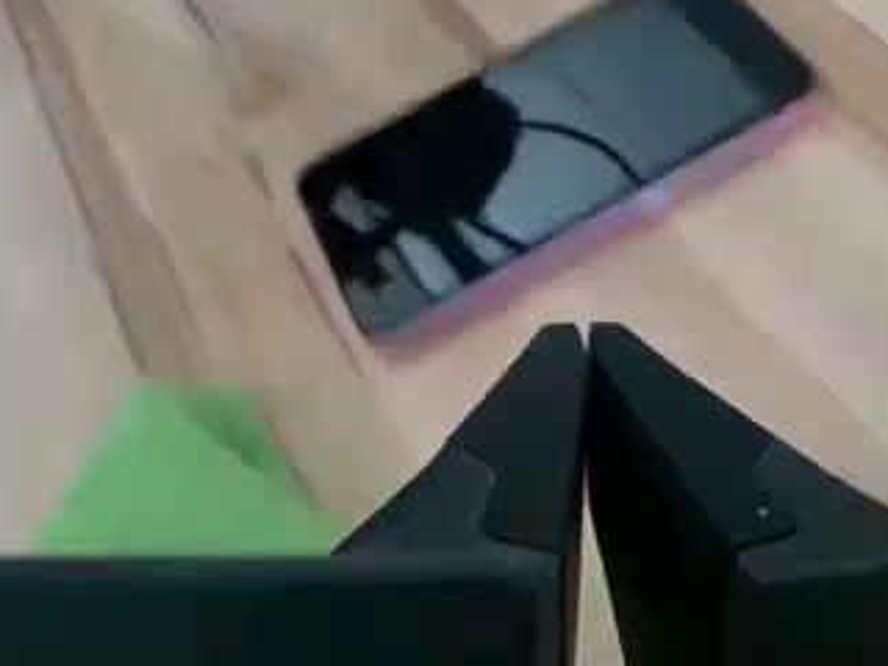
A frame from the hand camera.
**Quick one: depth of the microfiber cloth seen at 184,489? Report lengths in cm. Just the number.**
21.2

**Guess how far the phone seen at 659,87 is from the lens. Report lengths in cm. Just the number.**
27.6

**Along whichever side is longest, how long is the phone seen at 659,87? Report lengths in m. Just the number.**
0.152

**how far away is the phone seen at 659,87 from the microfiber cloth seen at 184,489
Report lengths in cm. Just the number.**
17.3

